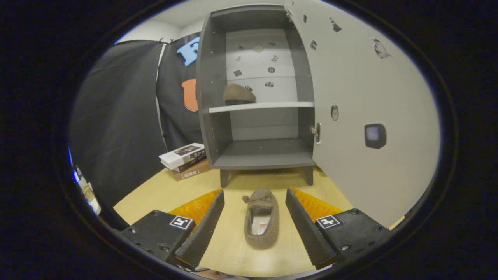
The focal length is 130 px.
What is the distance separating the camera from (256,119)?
1.851ft

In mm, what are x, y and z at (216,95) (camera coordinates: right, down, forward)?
(-130, -185, 407)

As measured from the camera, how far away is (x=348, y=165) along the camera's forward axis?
0.536ft

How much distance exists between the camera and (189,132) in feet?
2.831

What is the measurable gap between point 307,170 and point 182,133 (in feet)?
2.946

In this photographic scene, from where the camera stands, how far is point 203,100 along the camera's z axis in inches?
12.62

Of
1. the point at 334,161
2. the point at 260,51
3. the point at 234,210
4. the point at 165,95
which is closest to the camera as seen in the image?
the point at 334,161

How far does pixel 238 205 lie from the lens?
321mm

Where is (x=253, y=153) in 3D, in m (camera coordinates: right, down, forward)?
(0.004, 0.047, 0.436)

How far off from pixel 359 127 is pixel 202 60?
0.451 metres

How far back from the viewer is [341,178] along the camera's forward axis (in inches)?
7.16

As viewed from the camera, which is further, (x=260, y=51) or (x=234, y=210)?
(x=260, y=51)

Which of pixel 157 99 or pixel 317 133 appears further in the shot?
pixel 157 99

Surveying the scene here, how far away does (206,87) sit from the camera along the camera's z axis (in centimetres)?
33.1

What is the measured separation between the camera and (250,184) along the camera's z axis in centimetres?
42.4

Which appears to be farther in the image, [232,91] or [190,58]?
[190,58]

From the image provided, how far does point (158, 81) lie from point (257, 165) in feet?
3.568

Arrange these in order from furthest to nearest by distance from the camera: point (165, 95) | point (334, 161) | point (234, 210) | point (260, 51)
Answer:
point (165, 95), point (260, 51), point (234, 210), point (334, 161)

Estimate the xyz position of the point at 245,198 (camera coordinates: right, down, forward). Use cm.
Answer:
(-1.7, 15.8, 27.4)

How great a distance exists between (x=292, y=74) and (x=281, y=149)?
44.2cm

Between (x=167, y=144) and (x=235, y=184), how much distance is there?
83.8cm

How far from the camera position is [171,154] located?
52.3 cm

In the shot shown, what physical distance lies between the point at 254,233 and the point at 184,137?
0.916 meters
